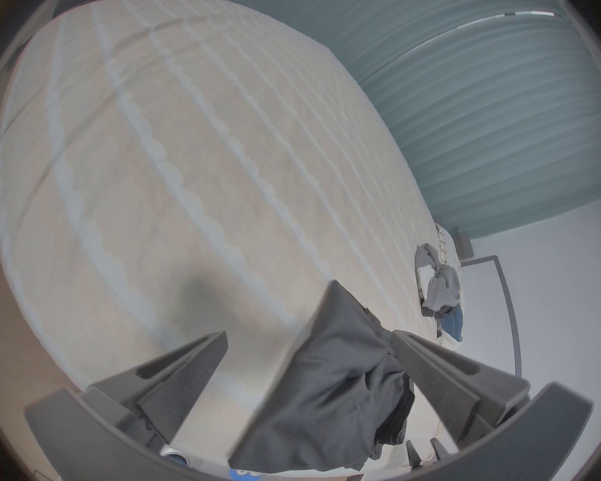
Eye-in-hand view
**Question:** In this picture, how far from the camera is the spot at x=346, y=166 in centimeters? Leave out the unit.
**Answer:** 32.3

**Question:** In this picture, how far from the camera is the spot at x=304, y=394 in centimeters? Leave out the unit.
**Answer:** 11.9

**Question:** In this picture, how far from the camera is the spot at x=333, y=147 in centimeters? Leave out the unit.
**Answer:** 31.3

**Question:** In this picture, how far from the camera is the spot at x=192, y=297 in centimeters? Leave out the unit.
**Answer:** 11.1

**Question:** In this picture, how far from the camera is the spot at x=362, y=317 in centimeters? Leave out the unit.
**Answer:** 20.3

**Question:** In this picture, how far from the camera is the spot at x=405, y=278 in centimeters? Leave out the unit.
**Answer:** 39.2

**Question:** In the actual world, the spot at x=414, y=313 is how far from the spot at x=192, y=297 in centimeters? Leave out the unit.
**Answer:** 49.4

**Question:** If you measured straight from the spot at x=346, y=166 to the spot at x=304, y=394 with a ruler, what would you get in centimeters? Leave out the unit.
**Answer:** 35.2

